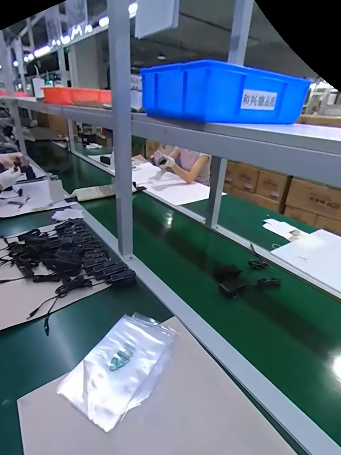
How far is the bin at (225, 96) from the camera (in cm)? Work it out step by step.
Endpoints: (142, 89), (306, 94)
Real span: about 41.3 cm
Span in the image = sqrt((306 - 142)^2 + (94 - 89)^2) = 164 px
Focal length: about 240 px
Distance = focal length * real span / span in the image = 240 * 41.3 / 164 = 60.4 cm
